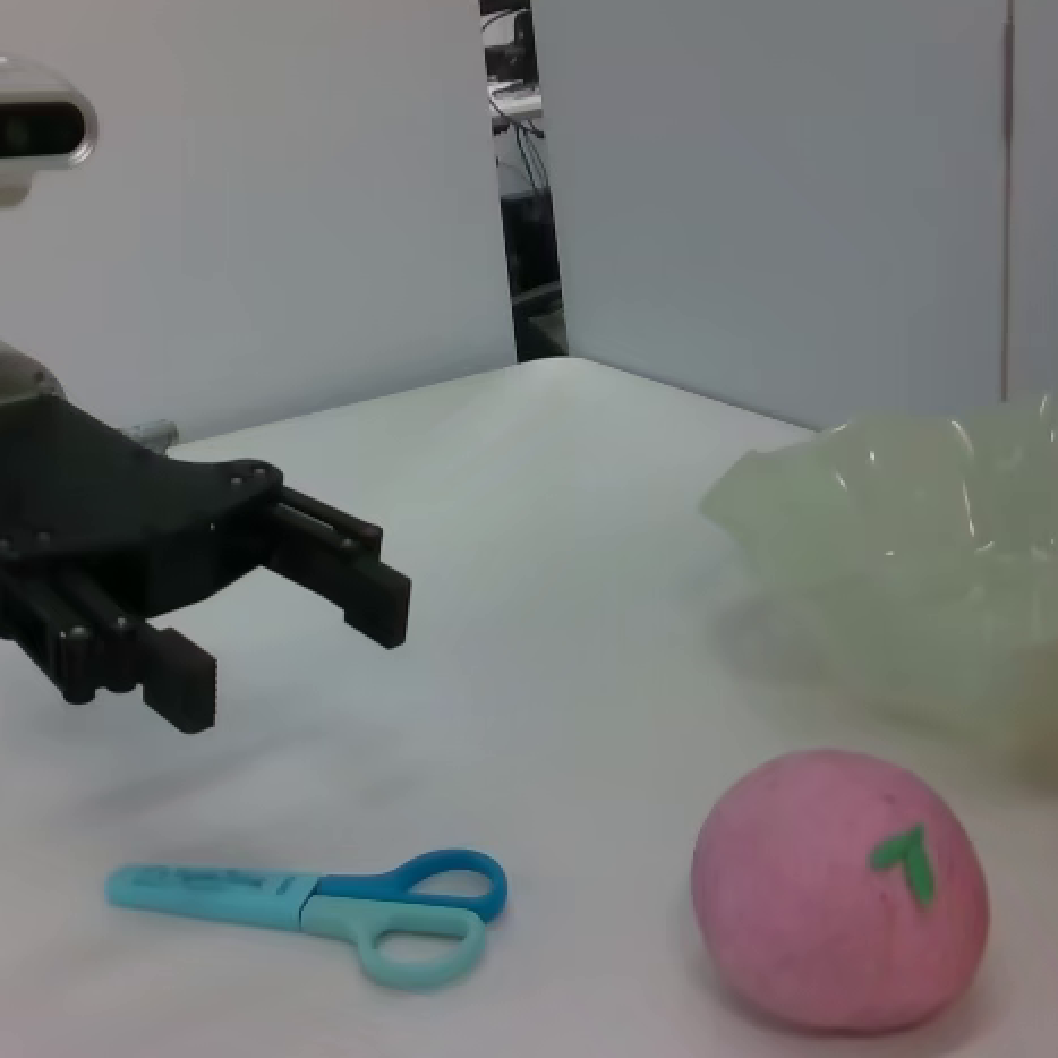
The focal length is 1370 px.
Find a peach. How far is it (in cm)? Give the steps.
Pixel: (839, 889)
Edges: (692, 892), (986, 892)
Span in the image = 986 - 692 = 294 px
Real span ≈ 6.5 cm
Depth = focal length × real span / span in the image = 1370 × 6.5 / 294 = 30.3 cm
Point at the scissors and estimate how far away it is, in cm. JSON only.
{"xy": [320, 900], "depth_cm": 38.5}
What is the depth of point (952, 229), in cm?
60.9
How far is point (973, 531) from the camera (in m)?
0.549
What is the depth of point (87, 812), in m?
0.459
